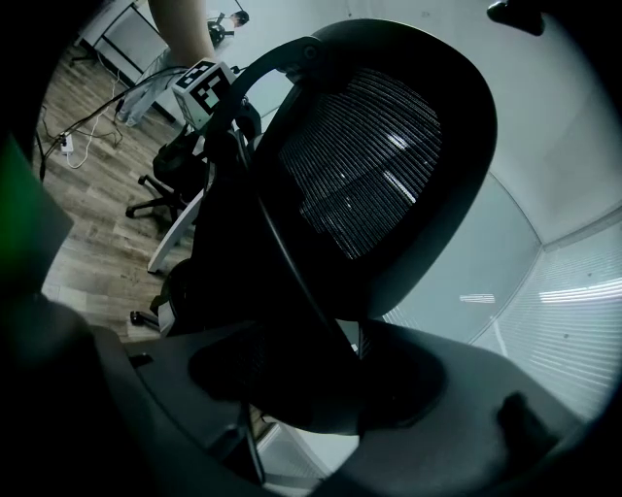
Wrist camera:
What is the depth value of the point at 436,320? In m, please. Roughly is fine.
about 0.61 meters

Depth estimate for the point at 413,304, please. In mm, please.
about 673 millimeters

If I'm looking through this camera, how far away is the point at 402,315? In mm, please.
about 674 millimeters

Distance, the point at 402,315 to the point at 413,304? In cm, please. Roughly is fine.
about 9 centimeters

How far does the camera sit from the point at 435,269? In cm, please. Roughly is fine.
about 68 centimeters

